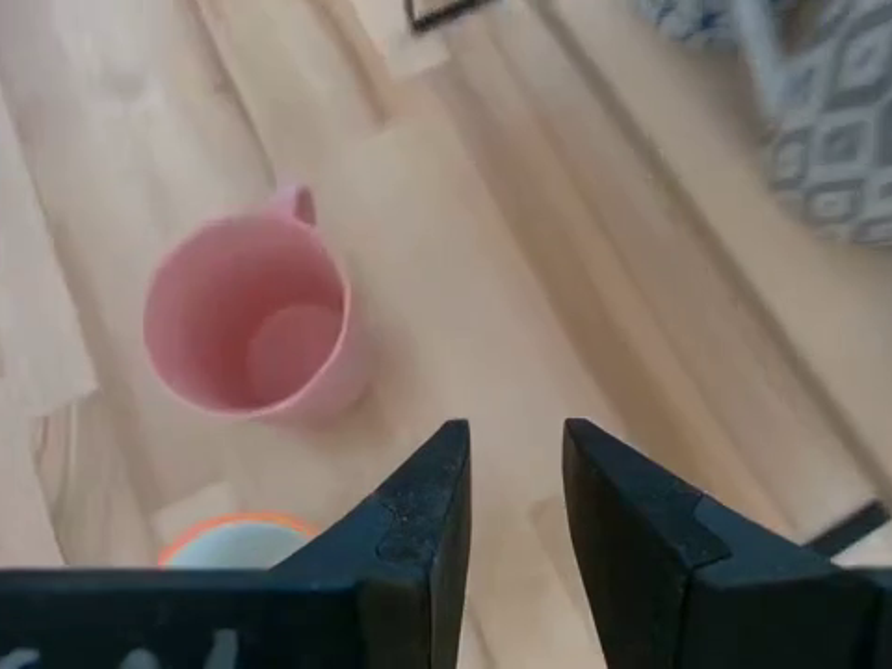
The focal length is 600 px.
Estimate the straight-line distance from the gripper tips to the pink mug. 10.3 inches
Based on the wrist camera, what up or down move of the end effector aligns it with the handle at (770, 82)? up 2.6 inches
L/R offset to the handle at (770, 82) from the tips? right 3.1 inches
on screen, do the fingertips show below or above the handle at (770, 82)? below
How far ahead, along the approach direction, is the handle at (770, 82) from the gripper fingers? 3.7 inches
